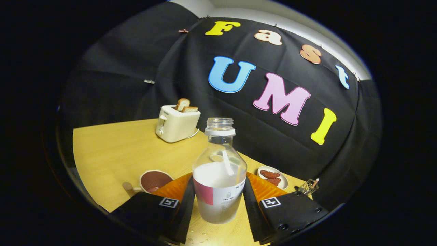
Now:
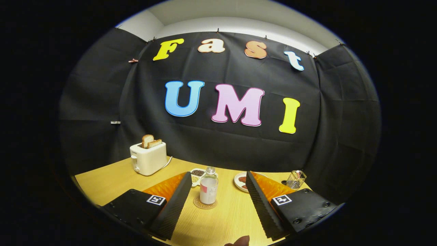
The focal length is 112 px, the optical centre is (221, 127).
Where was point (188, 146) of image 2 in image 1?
hidden
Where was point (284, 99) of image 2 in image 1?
[325, 110]
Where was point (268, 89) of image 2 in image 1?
[314, 94]
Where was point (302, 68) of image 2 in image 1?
[348, 87]
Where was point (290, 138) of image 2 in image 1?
[316, 148]
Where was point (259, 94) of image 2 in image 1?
[306, 96]
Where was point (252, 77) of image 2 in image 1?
[302, 77]
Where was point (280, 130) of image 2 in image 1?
[311, 137]
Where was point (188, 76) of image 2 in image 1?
[240, 57]
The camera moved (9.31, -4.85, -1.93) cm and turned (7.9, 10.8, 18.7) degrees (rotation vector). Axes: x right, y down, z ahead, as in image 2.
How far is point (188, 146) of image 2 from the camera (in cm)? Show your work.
Match in image 1: hidden, so can't triangulate
Depth by eye ≈ 79.1 cm
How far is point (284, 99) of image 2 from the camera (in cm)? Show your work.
Match in image 1: (325, 110)
Lens distortion: too large to triangulate
Depth by eye ≈ 70.3 cm
